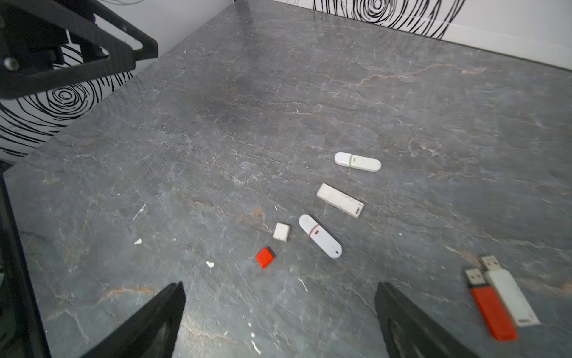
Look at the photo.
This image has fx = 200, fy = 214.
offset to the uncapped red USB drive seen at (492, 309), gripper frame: Right by 19 cm / down by 9 cm / forward by 5 cm.
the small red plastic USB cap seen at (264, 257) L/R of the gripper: Left.
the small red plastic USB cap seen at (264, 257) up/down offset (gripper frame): Down by 10 cm.
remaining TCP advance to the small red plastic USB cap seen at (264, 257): 11 cm.
